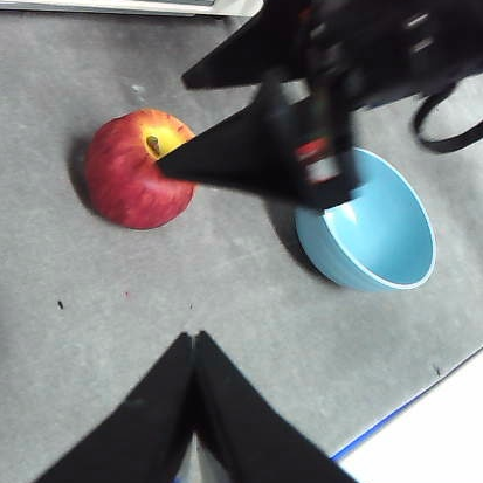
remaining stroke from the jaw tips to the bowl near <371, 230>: 331 millimetres
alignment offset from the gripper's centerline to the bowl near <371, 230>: Right by 155 millimetres, down by 104 millimetres
